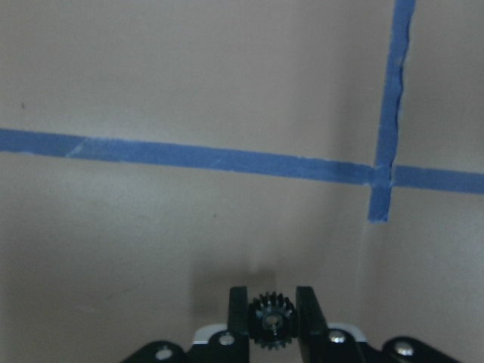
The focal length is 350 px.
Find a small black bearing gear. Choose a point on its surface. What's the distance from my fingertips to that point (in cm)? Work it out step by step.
Where the fingertips would meet: pixel (271, 308), depth: about 16.0 cm
Small black bearing gear: pixel (273, 314), depth: about 14.1 cm
Forward = object depth - fingertip depth = 14.1 - 16.0 = -1.9 cm
Right of the fingertips: about -0.1 cm
Down from the fingertips: about -0.5 cm
Straight-line distance = sqrt(forward^2 + right^2 + down^2) = sqrt((-1.9)^2 + (-0.1)^2 + (-0.5)^2) = 2.0 cm
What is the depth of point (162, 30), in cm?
16.1
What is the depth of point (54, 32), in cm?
15.7
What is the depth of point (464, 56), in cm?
17.3
